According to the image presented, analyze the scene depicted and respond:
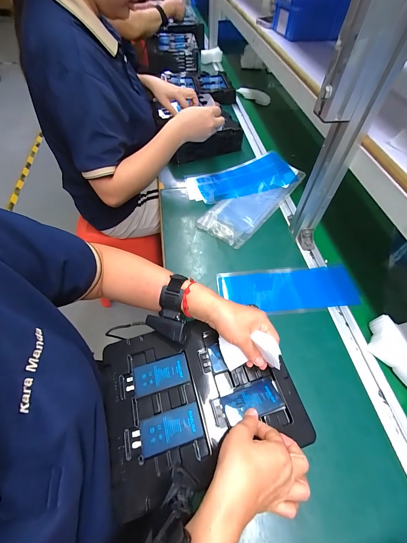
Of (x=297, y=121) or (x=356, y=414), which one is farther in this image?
(x=297, y=121)

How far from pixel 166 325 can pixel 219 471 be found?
0.632 ft

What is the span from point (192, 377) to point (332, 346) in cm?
23.8

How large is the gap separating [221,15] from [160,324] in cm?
154.4

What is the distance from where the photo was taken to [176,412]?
354mm

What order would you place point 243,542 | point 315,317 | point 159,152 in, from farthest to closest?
point 159,152 > point 315,317 > point 243,542

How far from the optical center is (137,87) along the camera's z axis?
0.635m

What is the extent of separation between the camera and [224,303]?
13.92 inches

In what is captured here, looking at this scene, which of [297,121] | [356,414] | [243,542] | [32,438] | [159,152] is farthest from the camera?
[297,121]

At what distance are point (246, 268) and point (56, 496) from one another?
1.325 ft

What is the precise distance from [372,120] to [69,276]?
46.3 cm

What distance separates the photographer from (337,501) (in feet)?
0.989

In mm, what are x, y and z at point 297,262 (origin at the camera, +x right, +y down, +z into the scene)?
(201, -20, 509)

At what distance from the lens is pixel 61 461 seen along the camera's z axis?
219 millimetres

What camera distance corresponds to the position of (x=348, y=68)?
282mm

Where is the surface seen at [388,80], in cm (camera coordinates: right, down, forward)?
(24.3, -25.0, 30.3)

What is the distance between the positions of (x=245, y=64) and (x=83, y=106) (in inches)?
39.24

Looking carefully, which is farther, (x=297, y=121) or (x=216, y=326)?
(x=297, y=121)

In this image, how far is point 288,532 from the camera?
290 millimetres

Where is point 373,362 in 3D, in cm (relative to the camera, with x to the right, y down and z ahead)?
(28.4, 15.0, 39.4)

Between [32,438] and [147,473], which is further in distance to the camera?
[147,473]

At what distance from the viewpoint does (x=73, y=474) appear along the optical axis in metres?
0.229

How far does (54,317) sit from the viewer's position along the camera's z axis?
26.1 centimetres
